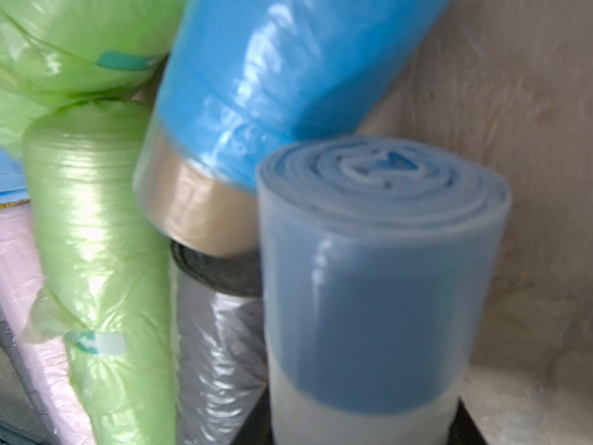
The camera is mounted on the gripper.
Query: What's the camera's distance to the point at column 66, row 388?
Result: 19.5 cm
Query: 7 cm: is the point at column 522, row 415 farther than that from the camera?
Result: Yep
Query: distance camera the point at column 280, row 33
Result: 6.5 cm
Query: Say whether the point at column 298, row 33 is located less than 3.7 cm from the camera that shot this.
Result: Nope
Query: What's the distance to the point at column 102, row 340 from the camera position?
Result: 13.8 cm
